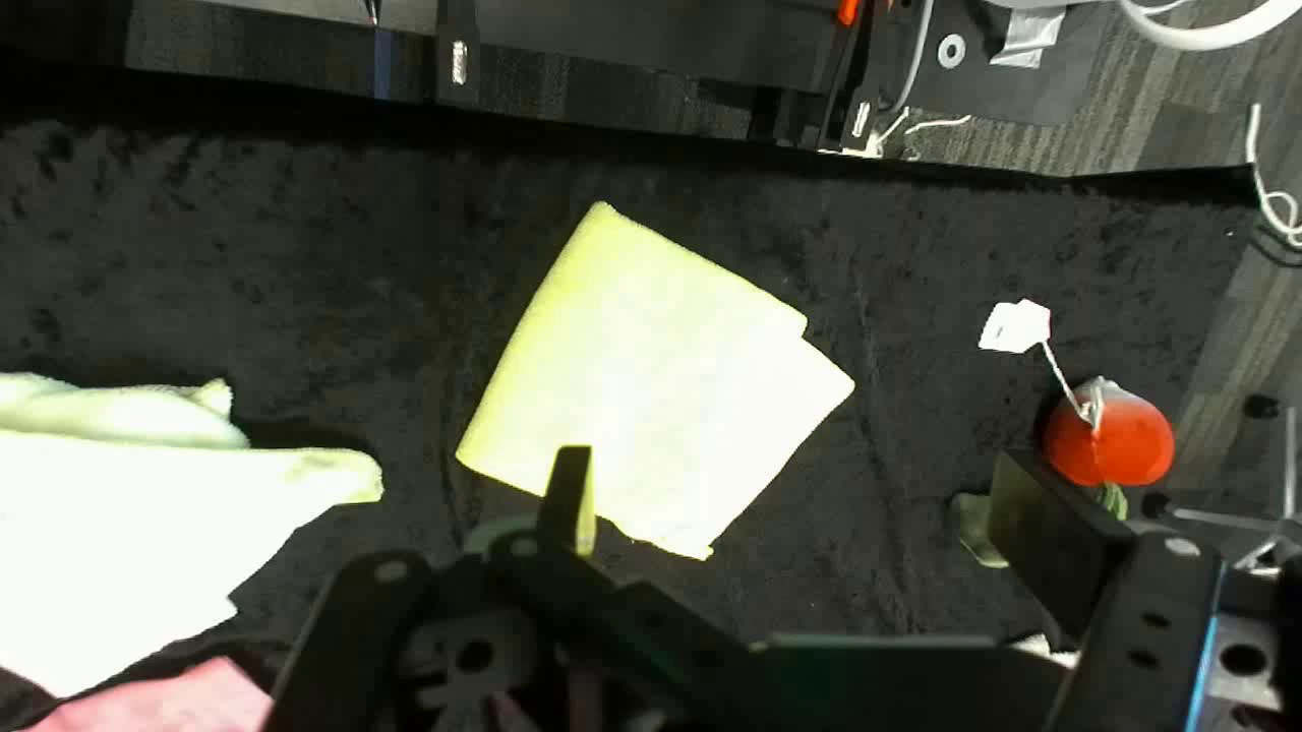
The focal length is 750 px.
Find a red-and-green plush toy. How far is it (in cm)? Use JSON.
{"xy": [1109, 443], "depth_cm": 54.0}
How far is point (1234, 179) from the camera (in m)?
0.546
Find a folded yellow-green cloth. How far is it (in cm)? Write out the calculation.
Pixel: (651, 376)
Endpoints: (599, 516), (731, 273)
Apparent size = √((731 - 599)² + (516 - 273)²) = 277 px
True size ≈ 16.7 cm
Depth = focal length · true size / apparent size = 750 · 16.7 / 277 = 45.2 cm
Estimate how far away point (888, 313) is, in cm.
47.6
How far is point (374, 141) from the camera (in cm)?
35.7
